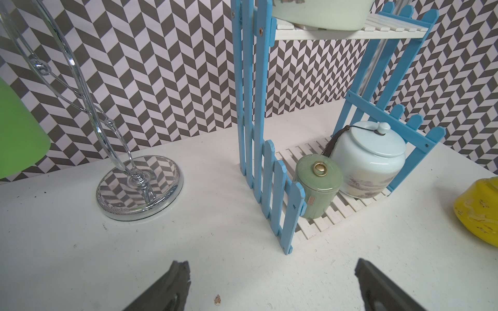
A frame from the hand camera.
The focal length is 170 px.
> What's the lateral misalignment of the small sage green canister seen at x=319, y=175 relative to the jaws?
right by 4 inches
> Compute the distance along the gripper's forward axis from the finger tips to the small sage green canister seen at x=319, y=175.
8 inches
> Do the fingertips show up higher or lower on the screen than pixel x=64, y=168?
lower
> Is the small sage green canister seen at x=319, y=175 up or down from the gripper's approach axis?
down
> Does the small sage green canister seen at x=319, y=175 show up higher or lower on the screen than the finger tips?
higher
